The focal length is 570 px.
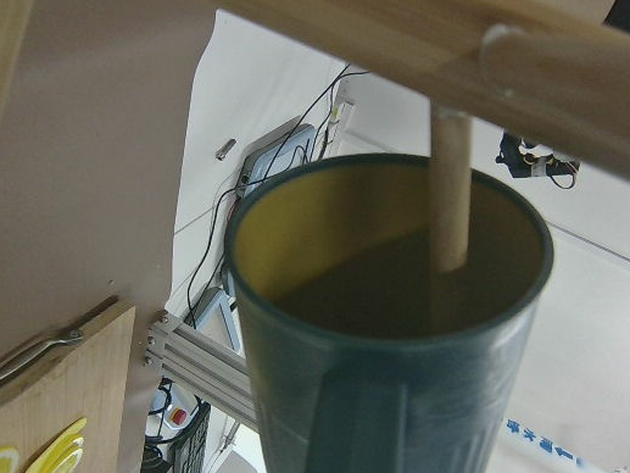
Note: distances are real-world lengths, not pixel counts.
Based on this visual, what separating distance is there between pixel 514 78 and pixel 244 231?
0.08m

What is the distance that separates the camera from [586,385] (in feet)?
8.24

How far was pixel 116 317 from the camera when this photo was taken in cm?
50.1

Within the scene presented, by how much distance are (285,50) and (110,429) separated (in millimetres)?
587

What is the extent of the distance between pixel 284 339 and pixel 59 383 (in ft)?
1.35

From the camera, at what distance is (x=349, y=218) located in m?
0.17

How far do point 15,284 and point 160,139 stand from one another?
0.528 feet

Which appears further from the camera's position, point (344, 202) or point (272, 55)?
point (272, 55)

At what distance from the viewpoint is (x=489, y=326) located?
115 millimetres

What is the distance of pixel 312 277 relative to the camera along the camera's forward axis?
0.597 feet

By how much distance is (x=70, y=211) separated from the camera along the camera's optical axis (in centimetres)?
40.5

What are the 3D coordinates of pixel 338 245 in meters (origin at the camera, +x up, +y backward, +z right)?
(-0.003, -0.178, 0.007)

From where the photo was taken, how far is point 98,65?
0.37 metres

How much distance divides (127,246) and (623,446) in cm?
271.2

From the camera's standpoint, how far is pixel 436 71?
4.24 inches

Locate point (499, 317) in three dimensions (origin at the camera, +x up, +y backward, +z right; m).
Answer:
(-0.017, -0.117, 0.038)

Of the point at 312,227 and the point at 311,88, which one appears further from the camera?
the point at 311,88

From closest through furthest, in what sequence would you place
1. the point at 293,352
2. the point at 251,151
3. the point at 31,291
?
the point at 293,352 → the point at 31,291 → the point at 251,151

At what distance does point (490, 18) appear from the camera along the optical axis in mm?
102

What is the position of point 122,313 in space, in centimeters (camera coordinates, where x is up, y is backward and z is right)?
(-7.0, -50.7, -17.4)

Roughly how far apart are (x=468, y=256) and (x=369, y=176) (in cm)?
3.6

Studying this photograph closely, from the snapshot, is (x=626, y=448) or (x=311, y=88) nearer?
(x=311, y=88)

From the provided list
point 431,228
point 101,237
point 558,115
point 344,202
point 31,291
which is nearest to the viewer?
point 558,115
